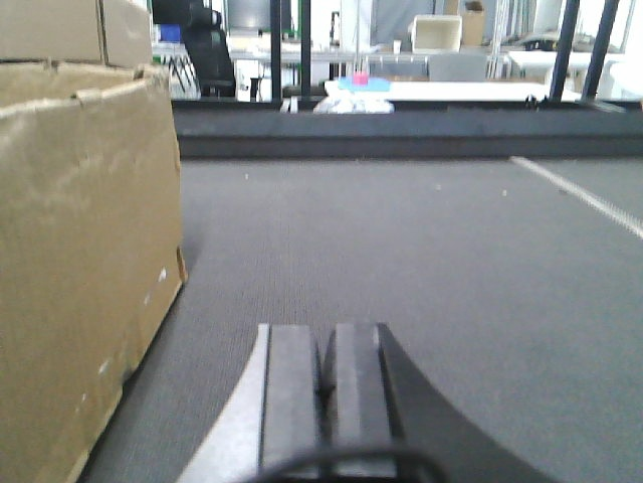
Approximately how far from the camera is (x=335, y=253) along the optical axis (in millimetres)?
544

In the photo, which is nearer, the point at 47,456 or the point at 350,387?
the point at 350,387

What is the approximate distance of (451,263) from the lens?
0.521 m

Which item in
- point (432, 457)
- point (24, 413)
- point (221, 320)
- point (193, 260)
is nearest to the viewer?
point (432, 457)

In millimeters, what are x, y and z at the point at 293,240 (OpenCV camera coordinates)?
(-31, 17, 572)

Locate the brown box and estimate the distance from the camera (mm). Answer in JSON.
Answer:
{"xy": [80, 281], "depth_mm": 266}

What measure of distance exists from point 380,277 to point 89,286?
11.25 inches

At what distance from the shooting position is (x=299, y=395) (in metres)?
0.087

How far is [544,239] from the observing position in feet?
1.901

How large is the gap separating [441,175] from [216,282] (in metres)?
0.479

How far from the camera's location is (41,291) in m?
0.228

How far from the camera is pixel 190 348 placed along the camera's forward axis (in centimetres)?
38.3

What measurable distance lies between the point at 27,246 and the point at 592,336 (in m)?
0.399

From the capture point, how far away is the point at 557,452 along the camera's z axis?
0.969 feet

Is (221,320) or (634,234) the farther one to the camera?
(634,234)

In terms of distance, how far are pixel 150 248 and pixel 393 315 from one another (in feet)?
0.676

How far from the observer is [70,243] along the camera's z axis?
253 mm

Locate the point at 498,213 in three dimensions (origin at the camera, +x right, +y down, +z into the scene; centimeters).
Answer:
(23.4, -1.6, 65.9)
